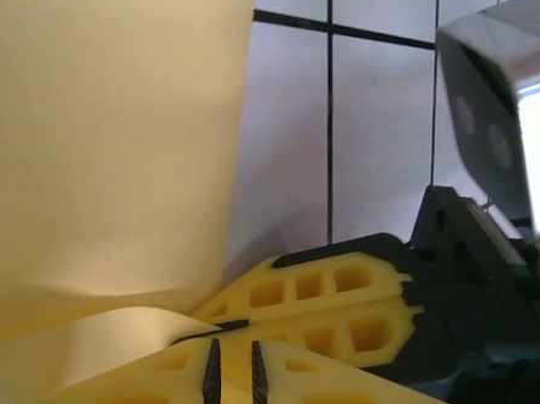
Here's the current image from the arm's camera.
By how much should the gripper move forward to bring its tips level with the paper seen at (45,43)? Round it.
4 centimetres
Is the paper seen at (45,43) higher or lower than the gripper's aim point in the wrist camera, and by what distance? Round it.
up 5 centimetres
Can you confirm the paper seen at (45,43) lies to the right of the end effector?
no
